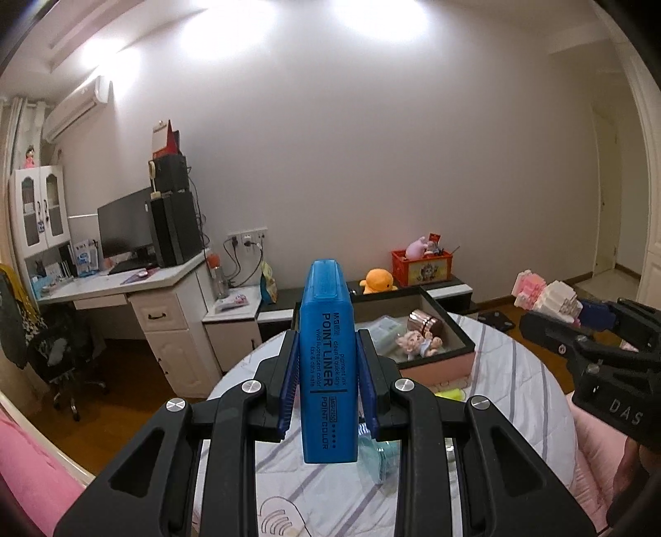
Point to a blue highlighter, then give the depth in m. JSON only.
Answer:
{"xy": [326, 355], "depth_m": 0.105}

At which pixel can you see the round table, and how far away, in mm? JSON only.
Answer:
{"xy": [516, 371], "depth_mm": 296}

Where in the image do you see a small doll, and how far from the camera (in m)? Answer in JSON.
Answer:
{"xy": [417, 343], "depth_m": 0.373}

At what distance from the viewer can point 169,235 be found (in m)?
1.09

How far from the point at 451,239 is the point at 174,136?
5.948ft

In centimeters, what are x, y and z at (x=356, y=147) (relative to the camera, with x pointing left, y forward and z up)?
(-18.4, 133.7, 71.6)

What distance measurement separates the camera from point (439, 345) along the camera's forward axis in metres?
0.35

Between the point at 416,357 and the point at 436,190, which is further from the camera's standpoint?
the point at 436,190

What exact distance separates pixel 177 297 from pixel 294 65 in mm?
1439

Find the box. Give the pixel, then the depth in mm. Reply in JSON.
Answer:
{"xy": [454, 326], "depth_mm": 377}

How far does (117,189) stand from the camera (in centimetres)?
128.0

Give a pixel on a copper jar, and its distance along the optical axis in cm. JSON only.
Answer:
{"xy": [427, 322], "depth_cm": 41.6}

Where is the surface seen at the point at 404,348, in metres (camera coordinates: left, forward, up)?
(-0.131, 0.389, -0.125)

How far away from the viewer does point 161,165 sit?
102.5 centimetres

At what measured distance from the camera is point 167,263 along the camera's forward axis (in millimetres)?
1128

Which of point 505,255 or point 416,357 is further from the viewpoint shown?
point 505,255

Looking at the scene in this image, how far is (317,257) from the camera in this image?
1519 millimetres

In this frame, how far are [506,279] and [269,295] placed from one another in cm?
178.9

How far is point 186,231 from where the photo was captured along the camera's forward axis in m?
1.21

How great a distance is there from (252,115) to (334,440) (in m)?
1.56

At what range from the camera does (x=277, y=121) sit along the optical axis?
126.2 centimetres

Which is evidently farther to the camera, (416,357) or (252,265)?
(252,265)
